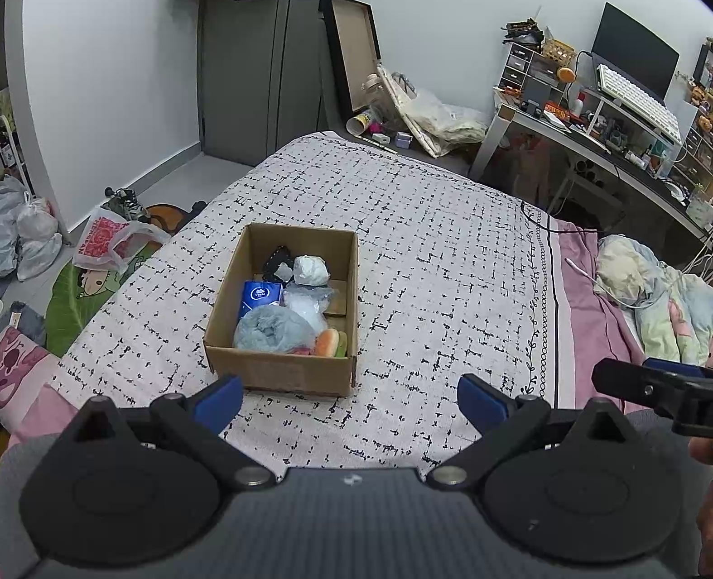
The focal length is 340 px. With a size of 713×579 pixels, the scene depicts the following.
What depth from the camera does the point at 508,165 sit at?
103.2cm

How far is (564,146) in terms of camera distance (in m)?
0.942

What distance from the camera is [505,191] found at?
107.9cm

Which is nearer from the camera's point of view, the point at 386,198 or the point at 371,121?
the point at 386,198

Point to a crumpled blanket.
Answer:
(663, 289)

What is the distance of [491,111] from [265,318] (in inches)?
44.65

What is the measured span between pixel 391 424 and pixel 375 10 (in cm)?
133.5

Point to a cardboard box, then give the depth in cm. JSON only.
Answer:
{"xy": [282, 373], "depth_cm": 33.0}

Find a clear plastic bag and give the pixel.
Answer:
[307,303]

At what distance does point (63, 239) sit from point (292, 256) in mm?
1253

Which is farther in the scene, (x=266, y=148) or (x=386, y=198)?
(x=266, y=148)

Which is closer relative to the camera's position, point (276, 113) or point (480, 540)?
point (480, 540)

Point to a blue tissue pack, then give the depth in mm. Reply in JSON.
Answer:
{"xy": [260, 296], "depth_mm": 431}

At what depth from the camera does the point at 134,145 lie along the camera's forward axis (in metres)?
1.177

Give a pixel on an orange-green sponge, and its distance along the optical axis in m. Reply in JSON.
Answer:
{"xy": [331, 343], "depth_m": 0.368}

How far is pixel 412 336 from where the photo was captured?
17.59 inches

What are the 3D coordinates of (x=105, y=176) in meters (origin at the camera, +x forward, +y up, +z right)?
(1.089, 0.494, -1.074)

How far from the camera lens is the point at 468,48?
925 millimetres

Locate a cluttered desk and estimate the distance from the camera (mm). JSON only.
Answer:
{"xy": [604, 140], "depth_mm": 818}

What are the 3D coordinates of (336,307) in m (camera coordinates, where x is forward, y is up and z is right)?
(0.465, -0.024, -0.028)

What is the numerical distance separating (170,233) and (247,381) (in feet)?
3.493

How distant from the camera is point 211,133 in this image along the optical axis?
1562 millimetres

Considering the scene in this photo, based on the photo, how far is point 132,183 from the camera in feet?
4.083
